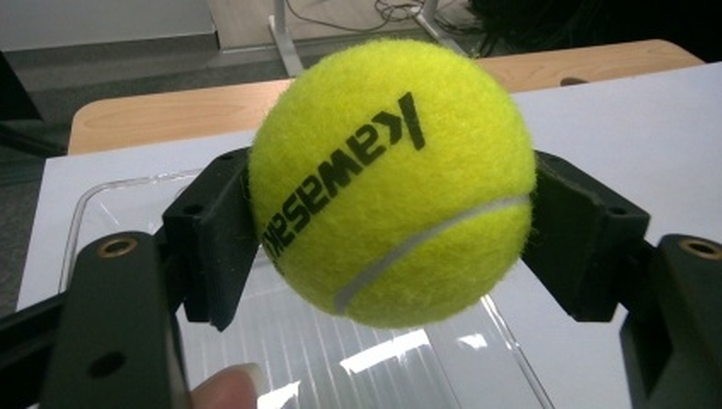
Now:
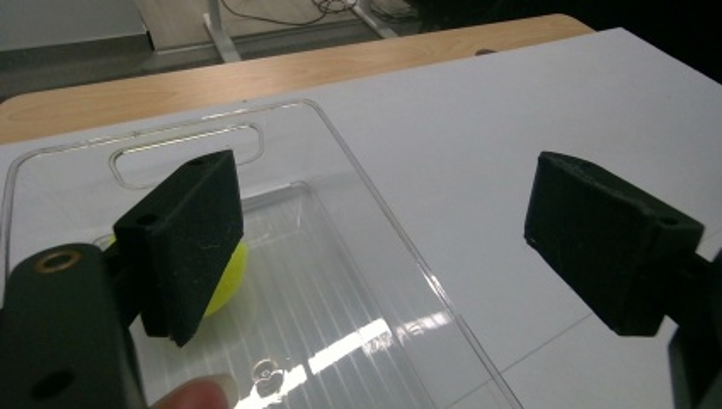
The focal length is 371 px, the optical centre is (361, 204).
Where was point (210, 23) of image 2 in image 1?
[274, 25]
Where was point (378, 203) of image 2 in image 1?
hidden
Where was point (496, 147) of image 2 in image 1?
hidden
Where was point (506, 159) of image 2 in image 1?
hidden
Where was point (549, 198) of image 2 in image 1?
on the gripper
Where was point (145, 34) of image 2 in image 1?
[213, 34]
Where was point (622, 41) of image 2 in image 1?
out of view
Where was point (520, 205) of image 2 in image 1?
hidden
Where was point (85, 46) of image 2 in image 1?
[159, 43]
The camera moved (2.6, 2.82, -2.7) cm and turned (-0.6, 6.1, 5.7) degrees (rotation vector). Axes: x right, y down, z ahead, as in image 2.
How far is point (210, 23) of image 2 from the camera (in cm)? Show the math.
Same point in image 1: (274, 25)
Lens distortion: small
With the camera's turn undone = (274, 25) rotated by (0.6, -6.1, -5.7) degrees = (212, 26)
Shift in y = 26 - 23 = 3 px, too small to triangulate
Depth by eye ≈ 167.8 cm
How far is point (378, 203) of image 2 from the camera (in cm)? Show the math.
Same point in image 1: hidden, so can't triangulate
Depth by eye ≈ 18.8 cm
